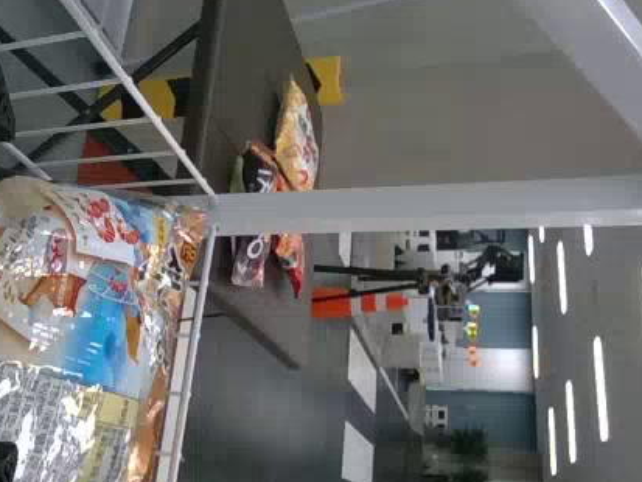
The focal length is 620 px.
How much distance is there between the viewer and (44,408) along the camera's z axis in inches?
7.19

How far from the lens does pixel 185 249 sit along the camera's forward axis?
26.7cm

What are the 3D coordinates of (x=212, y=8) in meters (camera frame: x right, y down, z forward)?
(-0.189, -0.399, 1.070)

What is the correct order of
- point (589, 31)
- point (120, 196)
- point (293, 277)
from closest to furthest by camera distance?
point (589, 31), point (120, 196), point (293, 277)

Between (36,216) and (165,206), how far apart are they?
3.12 inches

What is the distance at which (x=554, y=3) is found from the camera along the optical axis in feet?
0.539

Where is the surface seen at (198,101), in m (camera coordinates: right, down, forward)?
(-0.197, -0.221, 0.981)

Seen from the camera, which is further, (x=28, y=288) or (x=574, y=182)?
(x=574, y=182)

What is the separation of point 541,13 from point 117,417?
7.18 inches

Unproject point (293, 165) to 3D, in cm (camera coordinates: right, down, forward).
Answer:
(-6.3, -16.1, 133.8)

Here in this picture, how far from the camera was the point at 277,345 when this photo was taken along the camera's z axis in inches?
52.91

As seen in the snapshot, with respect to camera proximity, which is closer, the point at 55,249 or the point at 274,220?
the point at 55,249

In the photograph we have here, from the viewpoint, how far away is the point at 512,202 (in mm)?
263

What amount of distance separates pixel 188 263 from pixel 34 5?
171.4cm

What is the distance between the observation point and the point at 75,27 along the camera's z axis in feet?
6.042

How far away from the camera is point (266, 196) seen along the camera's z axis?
0.949 ft

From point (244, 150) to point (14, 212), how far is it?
88.6cm

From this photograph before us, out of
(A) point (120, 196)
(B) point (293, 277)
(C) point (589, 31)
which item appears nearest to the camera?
(C) point (589, 31)

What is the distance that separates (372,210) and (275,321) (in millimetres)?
1059

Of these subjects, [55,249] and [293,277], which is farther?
[293,277]

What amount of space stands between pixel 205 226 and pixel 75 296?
10.3 centimetres

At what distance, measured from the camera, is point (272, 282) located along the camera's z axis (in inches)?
50.02

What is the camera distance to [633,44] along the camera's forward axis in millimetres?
176
